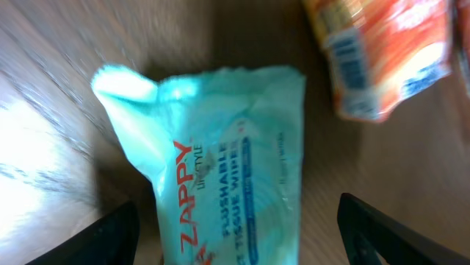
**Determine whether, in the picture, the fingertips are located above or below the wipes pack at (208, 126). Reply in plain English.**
In the picture, the fingertips are below the wipes pack at (208, 126).

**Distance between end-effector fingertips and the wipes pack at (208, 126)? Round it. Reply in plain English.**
4 cm in a straight line.

